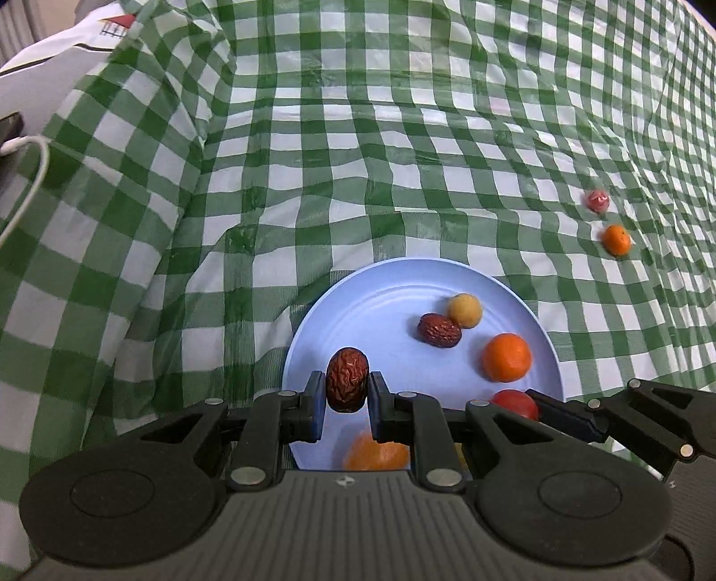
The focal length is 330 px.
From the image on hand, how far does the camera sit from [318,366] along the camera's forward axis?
210mm

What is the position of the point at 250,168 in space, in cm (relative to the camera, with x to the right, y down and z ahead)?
(-9.5, -12.7, 30.1)

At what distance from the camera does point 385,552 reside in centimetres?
3.8

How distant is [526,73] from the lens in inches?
14.75

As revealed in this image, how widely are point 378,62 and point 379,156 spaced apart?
18.6 centimetres

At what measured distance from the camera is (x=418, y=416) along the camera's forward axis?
8.4 centimetres

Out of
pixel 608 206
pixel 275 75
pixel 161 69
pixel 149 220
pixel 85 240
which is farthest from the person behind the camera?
pixel 275 75

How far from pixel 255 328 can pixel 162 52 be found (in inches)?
11.31

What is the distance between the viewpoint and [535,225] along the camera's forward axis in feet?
0.995

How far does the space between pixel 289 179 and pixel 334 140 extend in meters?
0.081

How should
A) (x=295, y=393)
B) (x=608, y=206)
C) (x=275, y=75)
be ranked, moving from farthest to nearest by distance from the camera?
(x=275, y=75)
(x=608, y=206)
(x=295, y=393)

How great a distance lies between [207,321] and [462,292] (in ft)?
0.627

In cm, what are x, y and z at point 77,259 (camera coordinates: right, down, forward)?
(-16.3, -2.3, 15.1)

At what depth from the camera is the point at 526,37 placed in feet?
1.156

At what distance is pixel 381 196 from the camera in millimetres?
298

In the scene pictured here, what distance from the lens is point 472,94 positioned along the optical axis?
1.307 ft

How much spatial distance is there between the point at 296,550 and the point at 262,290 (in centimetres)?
21.3

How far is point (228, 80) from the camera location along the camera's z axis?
35.6cm

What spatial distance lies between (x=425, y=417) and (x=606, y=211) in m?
0.430

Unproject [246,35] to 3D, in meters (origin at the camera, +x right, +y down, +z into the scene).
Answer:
(-0.138, -0.358, 0.334)

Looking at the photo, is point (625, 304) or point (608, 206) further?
point (608, 206)

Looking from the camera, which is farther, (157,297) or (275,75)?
(275,75)

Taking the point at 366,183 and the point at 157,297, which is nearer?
the point at 157,297
